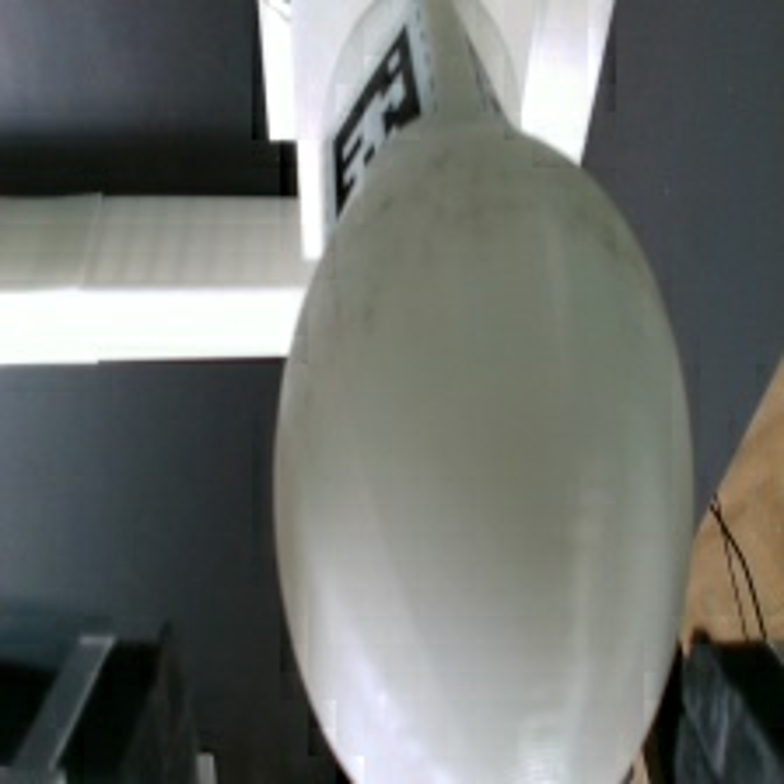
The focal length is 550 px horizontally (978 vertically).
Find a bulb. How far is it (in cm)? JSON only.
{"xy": [474, 456], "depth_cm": 6.2}
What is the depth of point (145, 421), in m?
0.265
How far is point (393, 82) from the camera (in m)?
0.105
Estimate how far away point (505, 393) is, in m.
0.062
